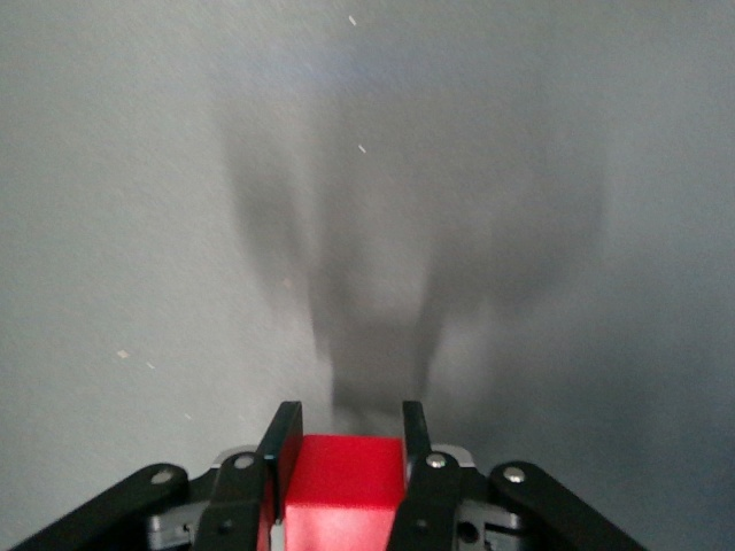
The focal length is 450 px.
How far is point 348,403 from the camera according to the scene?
0.197 metres

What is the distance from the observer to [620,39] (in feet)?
0.511

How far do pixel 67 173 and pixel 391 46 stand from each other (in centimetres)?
13.4

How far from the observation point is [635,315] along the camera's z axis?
183 millimetres

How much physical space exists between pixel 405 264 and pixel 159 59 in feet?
0.392

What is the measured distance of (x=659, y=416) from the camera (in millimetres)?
195

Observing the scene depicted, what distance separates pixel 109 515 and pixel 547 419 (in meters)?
0.170

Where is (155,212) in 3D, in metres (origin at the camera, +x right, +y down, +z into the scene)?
(-0.086, -0.026, 0.176)

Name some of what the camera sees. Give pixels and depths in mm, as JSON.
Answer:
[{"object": "red cube", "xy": [342, 483], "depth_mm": 134}]

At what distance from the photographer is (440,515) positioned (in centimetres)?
8.8

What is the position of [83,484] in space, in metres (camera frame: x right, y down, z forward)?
(-0.138, 0.100, 0.212)

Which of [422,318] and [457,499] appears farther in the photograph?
[422,318]

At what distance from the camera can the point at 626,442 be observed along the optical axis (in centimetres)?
20.0

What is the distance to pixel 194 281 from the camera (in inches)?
7.22

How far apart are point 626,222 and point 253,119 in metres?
0.149

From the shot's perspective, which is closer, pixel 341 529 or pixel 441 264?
pixel 341 529

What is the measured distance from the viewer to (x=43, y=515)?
217 mm

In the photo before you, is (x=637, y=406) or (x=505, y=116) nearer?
(x=505, y=116)
